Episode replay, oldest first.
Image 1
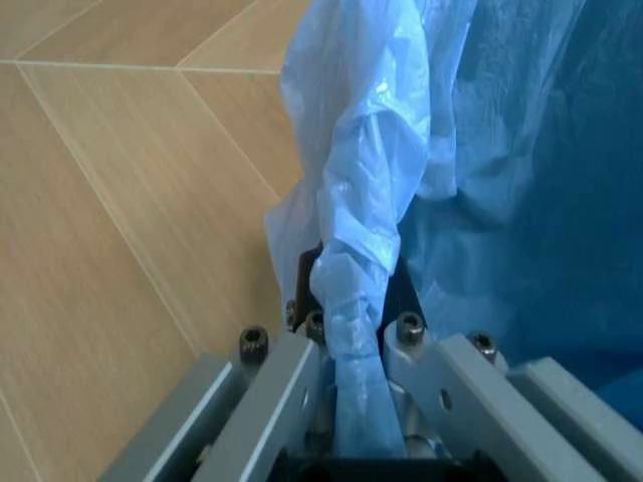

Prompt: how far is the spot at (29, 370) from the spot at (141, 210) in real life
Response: 14.3 cm

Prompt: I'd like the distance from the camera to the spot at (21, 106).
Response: 38.0 cm

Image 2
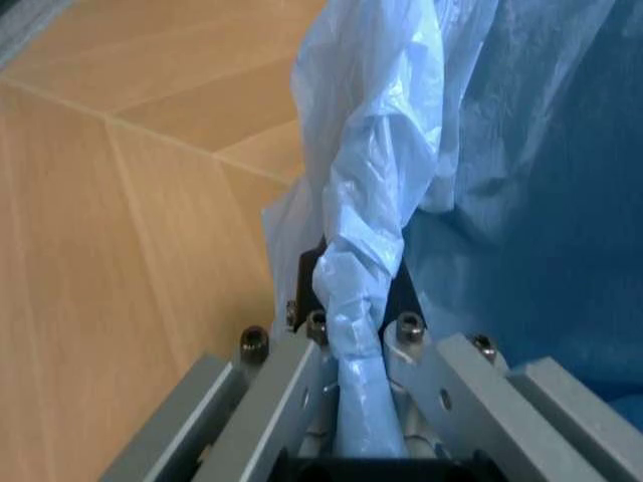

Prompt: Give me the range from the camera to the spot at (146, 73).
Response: 62.6 cm

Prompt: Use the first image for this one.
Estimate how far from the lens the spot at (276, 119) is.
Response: 38.8 cm

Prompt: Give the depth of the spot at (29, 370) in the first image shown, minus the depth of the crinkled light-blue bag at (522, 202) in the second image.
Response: 8.4 cm

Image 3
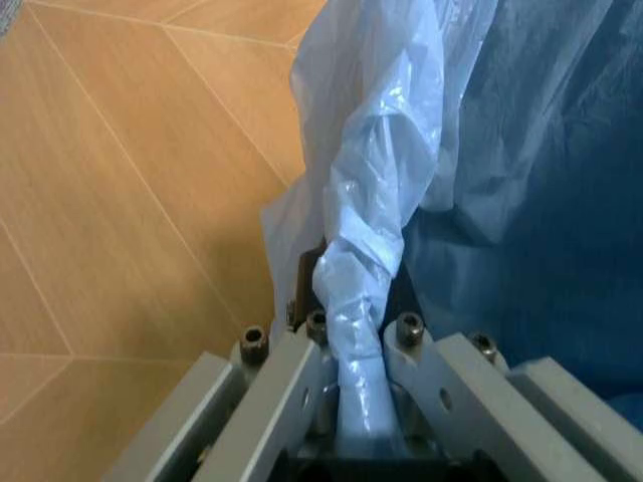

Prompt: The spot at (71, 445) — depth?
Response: 30.8 cm

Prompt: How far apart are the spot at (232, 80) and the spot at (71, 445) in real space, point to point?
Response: 39.5 cm

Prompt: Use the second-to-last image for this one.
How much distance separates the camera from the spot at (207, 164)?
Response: 55.2 cm

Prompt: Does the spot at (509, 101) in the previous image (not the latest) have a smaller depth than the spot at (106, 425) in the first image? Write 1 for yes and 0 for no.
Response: 1

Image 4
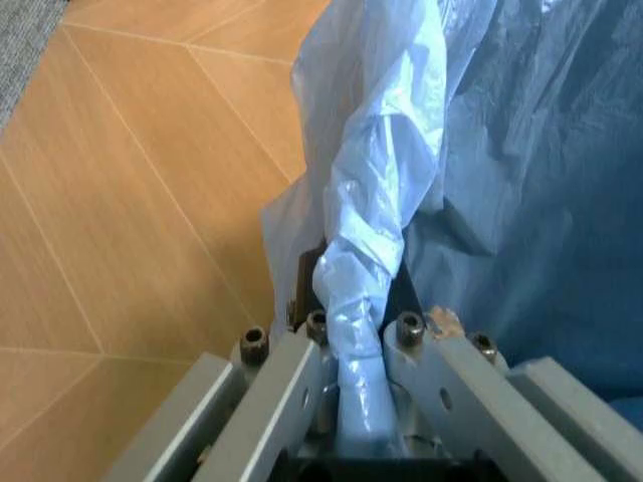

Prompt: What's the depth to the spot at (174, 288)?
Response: 39.3 cm

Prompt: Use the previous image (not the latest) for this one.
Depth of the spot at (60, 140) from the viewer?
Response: 41.5 cm

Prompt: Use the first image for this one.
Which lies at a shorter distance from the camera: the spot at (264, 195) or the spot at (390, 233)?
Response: the spot at (390, 233)

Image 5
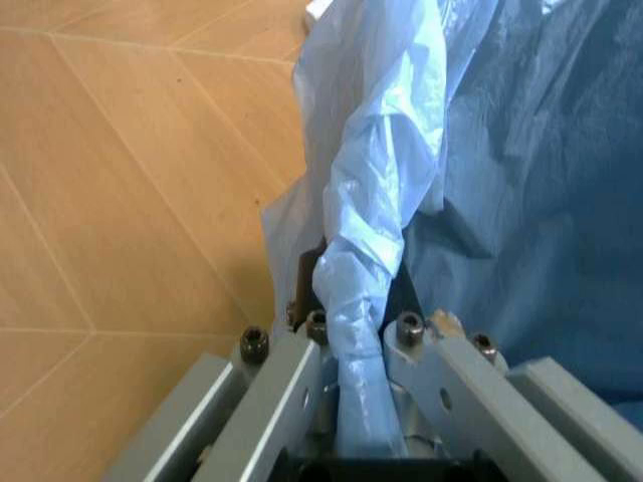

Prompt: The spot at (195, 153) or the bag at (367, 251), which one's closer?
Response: the bag at (367, 251)

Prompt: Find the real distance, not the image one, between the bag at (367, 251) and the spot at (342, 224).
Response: 1.0 cm

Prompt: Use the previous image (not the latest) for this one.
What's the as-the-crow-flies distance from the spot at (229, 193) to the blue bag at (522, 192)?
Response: 35.8 cm

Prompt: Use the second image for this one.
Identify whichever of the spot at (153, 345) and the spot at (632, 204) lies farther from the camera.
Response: the spot at (153, 345)

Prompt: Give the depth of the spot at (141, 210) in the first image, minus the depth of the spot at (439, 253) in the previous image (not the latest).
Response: 11.0 cm

